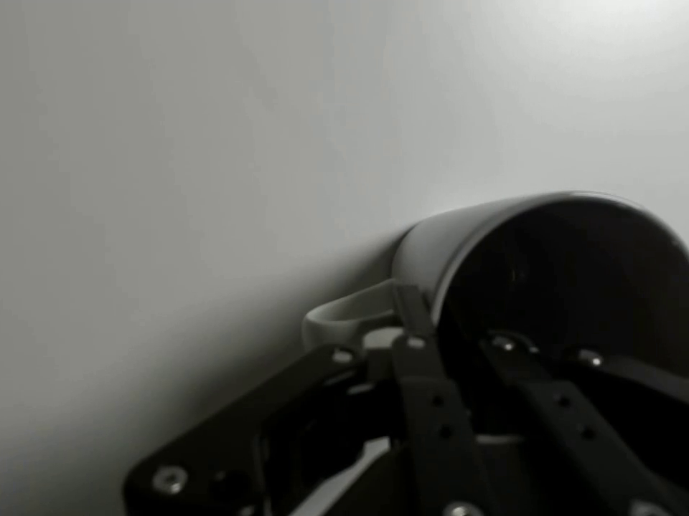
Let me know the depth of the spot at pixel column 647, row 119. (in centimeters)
approx. 26.7 centimeters
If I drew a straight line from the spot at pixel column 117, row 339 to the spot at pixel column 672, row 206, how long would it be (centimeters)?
approx. 29.2 centimeters
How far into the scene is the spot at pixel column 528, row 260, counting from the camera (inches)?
approx. 9.7 inches
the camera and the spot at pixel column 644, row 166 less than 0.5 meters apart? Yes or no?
yes
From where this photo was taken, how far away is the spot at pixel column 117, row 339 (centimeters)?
approx. 26.0 centimeters
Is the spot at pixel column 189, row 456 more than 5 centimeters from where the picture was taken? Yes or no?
yes
